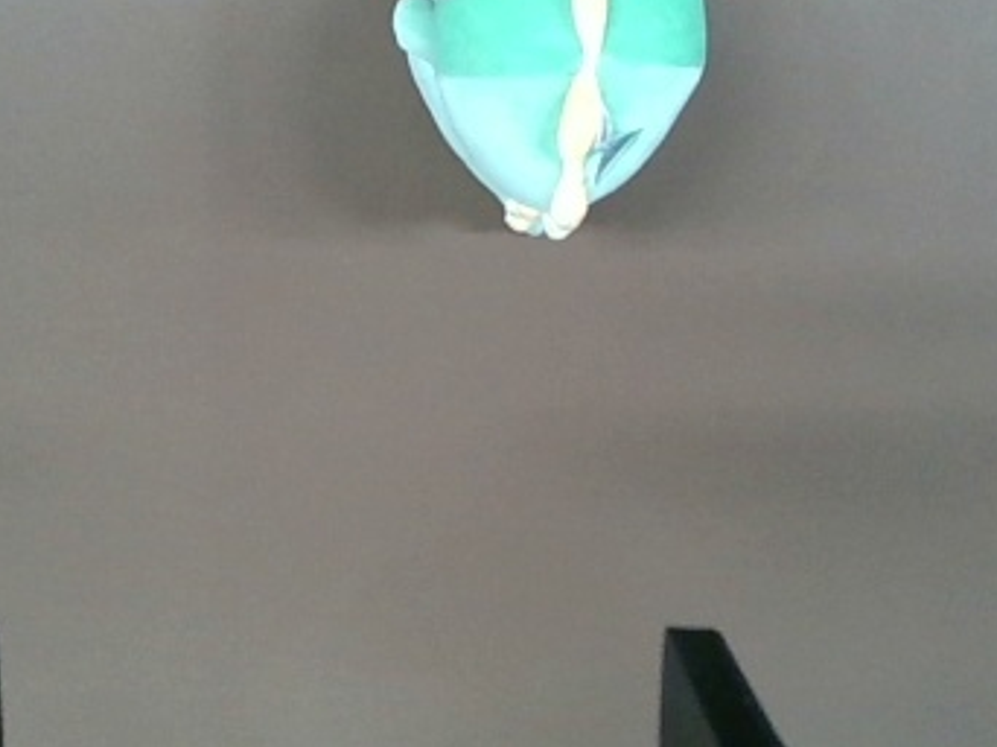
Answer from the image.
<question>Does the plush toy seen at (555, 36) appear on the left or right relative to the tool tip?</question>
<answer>right</answer>
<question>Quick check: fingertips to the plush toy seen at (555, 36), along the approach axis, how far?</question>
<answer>243mm</answer>
